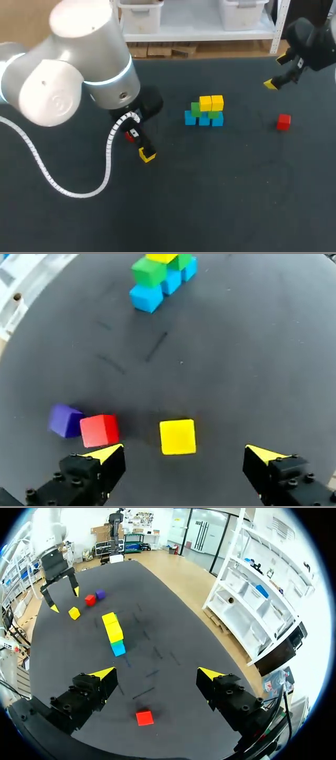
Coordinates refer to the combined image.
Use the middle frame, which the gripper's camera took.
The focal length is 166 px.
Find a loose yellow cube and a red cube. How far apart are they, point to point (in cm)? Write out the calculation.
Loose yellow cube: at (177, 436), depth ≈ 14.0 cm
Red cube: at (99, 429), depth ≈ 14.2 cm
Gap in the image plane ≈ 7.6 cm
Depth gap = 14.2 - 14.0 = 0.2 cm
Straight-line distance = √(gap in the image plane² + depth gap²) = √(7.6² + 0.2²) = 7.6 cm
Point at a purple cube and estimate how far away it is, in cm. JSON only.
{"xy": [67, 419], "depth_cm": 14.3}
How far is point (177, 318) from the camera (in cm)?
19.7
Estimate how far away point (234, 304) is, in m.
0.202
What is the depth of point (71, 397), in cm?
17.7
